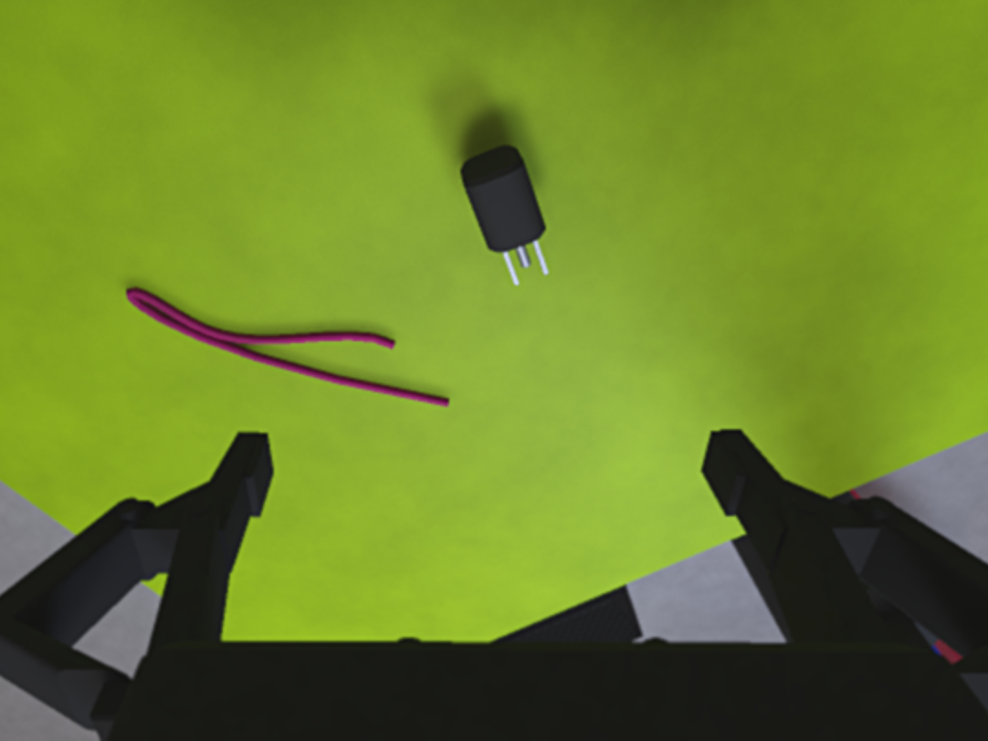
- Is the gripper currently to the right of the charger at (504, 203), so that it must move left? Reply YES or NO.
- NO
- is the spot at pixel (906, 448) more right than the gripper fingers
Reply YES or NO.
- YES
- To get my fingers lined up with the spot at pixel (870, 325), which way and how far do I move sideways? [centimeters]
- 19.7 cm to the right
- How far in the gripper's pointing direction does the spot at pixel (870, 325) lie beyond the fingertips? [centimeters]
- approx. 14.3 cm
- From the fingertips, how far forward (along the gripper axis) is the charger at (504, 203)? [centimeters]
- approx. 10.5 cm
